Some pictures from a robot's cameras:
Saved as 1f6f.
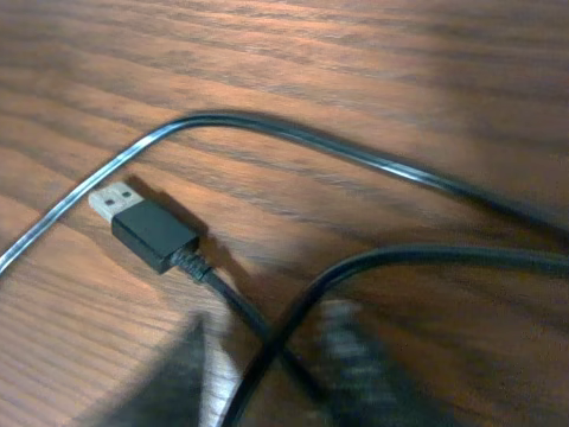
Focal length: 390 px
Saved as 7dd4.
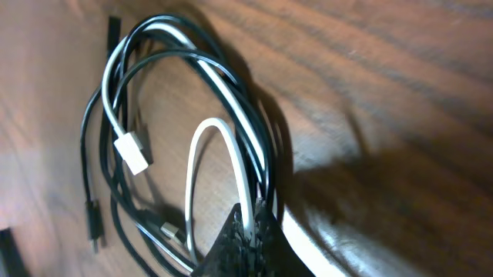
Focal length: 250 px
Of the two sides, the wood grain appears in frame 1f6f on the right.
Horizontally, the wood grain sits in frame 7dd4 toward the right.
